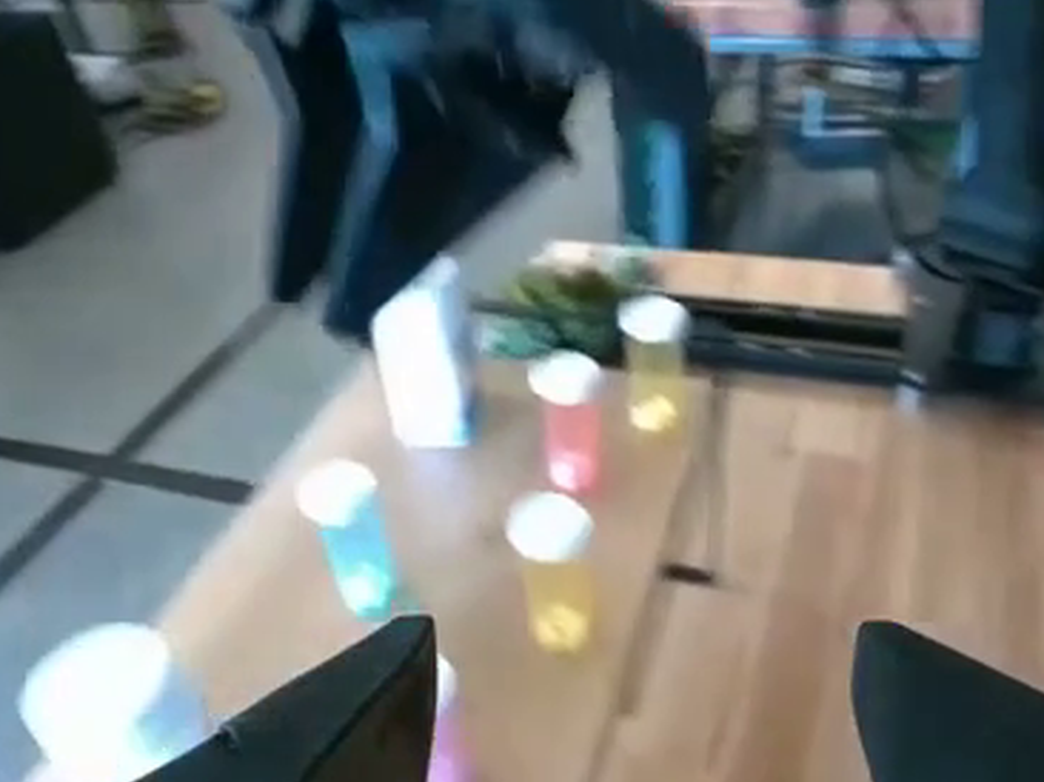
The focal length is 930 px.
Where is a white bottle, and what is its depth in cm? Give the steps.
Pixel: (423, 341)
Edge pixels: (375, 352), (474, 352)
Span in pixels = 474 − 375 = 99 px
Actual span ≈ 4.6 cm
Depth = focal length × actual span ÷ span in pixels = 930 × 4.6 ÷ 99 = 43.2 cm
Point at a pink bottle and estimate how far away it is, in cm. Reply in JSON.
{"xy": [563, 378], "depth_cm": 39.7}
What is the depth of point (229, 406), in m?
2.294
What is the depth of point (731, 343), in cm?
73.3
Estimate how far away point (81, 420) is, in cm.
229.6
